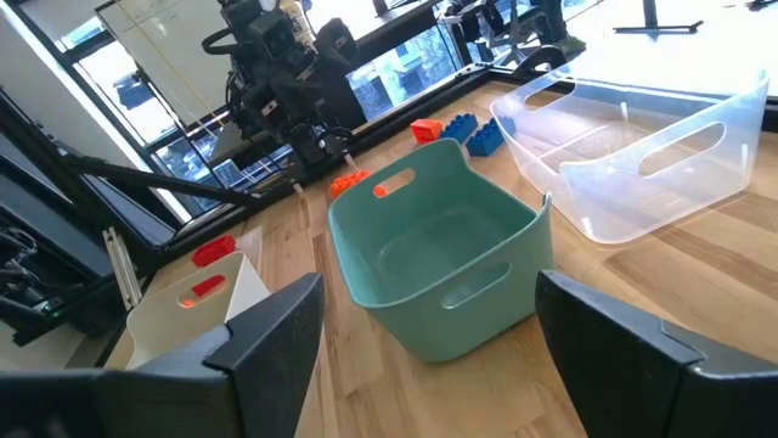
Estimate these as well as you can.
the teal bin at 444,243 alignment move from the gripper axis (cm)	right: 3.7 / down: 10.4
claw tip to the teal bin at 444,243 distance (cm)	28.7
